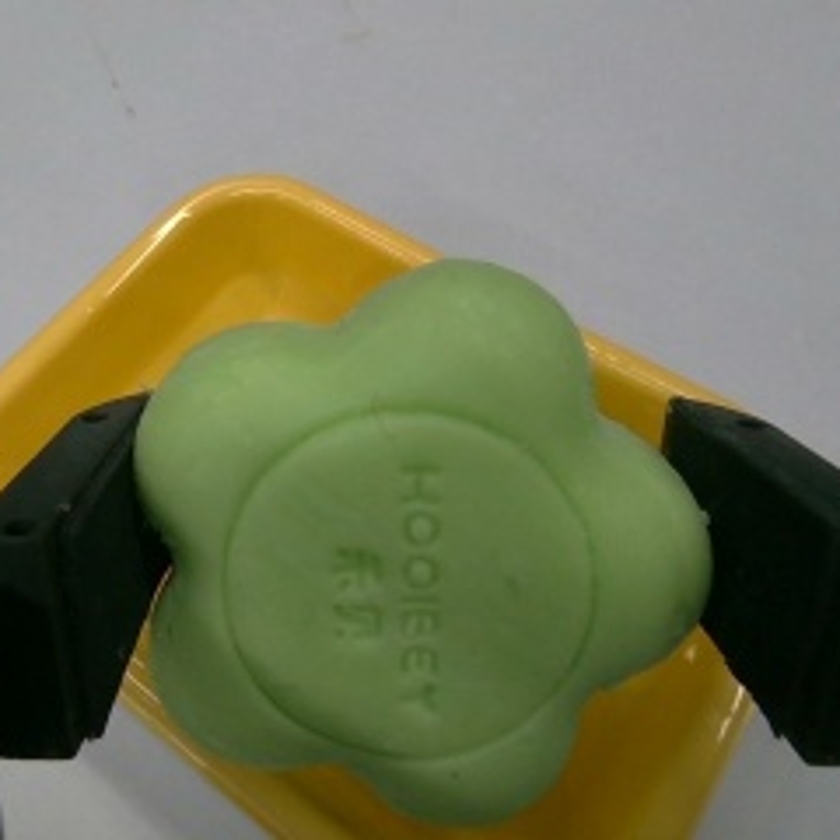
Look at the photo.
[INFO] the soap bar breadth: 5.3 cm
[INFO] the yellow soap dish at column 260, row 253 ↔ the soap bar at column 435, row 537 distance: 10.5 cm
